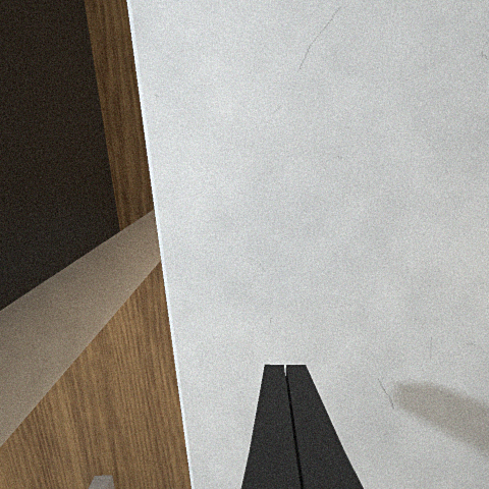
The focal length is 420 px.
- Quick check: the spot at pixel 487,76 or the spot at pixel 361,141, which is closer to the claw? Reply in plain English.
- Checking the spot at pixel 487,76 against the spot at pixel 361,141, the one nearer my gripper is the spot at pixel 361,141.
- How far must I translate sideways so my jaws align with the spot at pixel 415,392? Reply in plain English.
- The side offset from the fingertips to the spot at pixel 415,392 works out to 5.9 centimeters to the right.
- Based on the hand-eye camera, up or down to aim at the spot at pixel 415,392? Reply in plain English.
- In this camera frame, the fingers aim at the spot at pixel 415,392 once they move down.
